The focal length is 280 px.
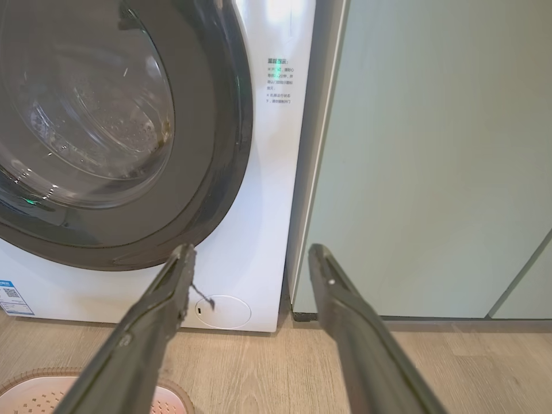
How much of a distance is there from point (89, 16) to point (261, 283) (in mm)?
455

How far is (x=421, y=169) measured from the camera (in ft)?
1.410

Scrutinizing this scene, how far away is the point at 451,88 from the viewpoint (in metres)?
0.371

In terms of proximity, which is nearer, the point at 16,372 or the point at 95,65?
the point at 95,65

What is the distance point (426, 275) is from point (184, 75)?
1.731 ft

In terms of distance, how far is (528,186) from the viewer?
464mm

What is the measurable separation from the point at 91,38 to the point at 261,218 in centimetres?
31.6

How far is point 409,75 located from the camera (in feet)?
1.175

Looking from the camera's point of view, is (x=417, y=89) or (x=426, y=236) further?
(x=426, y=236)

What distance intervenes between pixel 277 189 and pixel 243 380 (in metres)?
0.389

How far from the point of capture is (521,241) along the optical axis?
1.722 feet

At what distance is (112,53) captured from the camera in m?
0.311

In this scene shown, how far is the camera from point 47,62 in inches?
12.55

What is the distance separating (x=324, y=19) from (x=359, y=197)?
0.245m

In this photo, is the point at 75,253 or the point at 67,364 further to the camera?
the point at 67,364

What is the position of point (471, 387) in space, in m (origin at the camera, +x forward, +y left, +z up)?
(0.578, -0.384, -0.355)

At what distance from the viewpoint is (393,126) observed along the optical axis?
15.36 inches

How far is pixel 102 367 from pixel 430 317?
2.268ft

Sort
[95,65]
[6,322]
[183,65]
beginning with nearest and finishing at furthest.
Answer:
[183,65] < [95,65] < [6,322]

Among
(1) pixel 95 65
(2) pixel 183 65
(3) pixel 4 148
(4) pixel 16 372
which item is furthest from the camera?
(4) pixel 16 372

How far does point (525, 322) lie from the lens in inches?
26.22

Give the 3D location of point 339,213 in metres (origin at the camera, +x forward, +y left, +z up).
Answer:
(0.460, -0.099, -0.010)

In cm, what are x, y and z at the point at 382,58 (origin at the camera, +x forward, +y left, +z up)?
(34.5, -12.5, 17.6)
